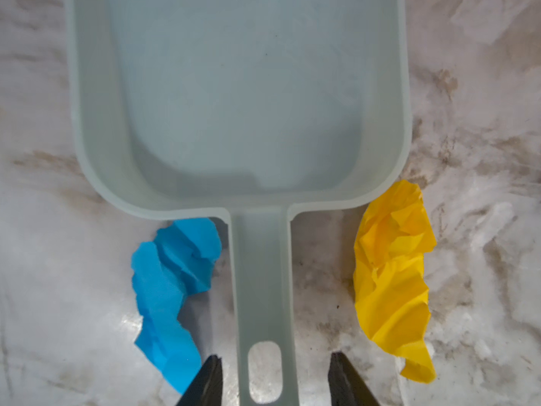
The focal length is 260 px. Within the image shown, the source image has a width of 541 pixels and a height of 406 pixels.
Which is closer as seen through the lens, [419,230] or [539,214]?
[419,230]

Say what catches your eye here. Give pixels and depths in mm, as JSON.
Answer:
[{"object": "blue scrap", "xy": [172, 286], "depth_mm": 100}, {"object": "dustpan", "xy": [239, 94], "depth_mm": 117}, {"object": "yellow scrap", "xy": [393, 276], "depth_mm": 118}]

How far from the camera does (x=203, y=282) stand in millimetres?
105

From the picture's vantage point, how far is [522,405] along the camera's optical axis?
132 millimetres

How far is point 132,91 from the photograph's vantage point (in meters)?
0.113

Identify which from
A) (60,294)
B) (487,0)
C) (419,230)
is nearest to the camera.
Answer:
(419,230)

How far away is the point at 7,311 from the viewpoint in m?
0.107

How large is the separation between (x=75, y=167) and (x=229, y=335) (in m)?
0.095

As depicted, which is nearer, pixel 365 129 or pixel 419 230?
pixel 419 230

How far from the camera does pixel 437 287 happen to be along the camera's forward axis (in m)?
0.127

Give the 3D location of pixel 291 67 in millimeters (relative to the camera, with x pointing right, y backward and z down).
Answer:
(10, -120, -56)

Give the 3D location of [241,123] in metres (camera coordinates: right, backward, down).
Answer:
(-0.013, -0.117, -0.032)

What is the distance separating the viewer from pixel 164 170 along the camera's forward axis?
113 mm

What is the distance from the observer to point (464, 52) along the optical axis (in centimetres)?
12.9

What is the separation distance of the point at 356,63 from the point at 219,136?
7.0 centimetres

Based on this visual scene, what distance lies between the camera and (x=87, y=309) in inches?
4.35

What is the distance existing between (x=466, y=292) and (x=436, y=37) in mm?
118

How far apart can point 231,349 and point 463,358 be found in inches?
4.79
